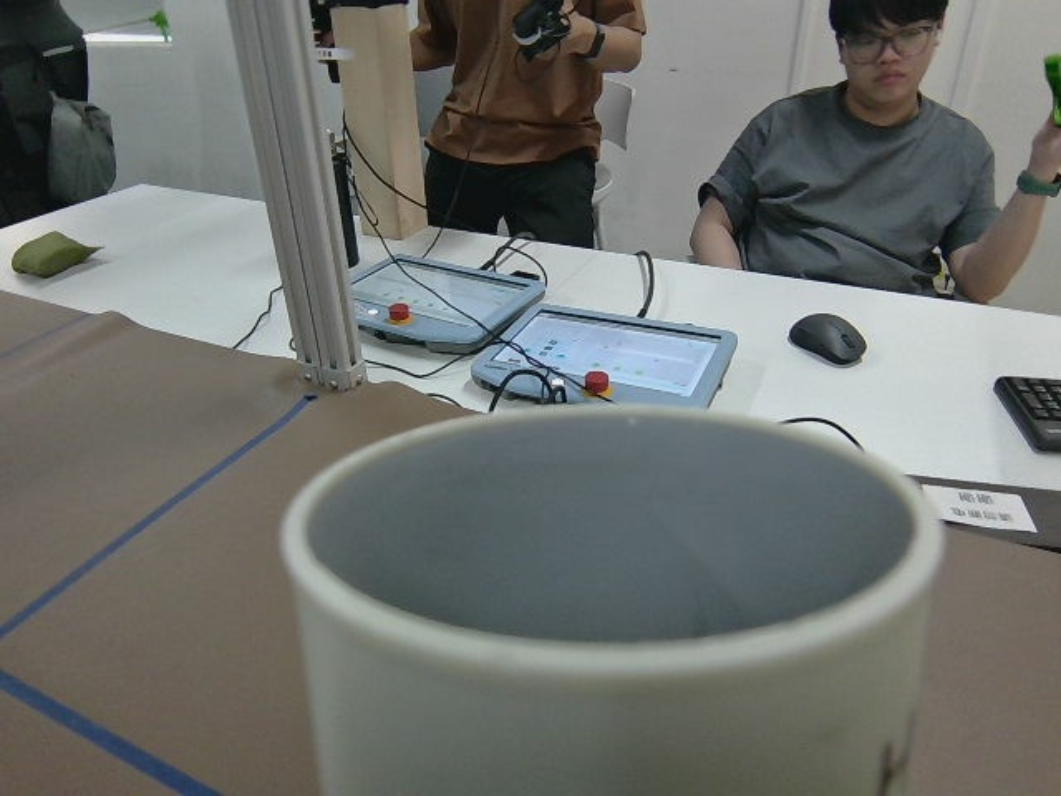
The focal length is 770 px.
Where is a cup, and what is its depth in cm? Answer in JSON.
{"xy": [587, 601], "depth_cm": 13.4}
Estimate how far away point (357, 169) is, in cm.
141.5
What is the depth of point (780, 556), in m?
0.122
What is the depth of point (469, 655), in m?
0.069
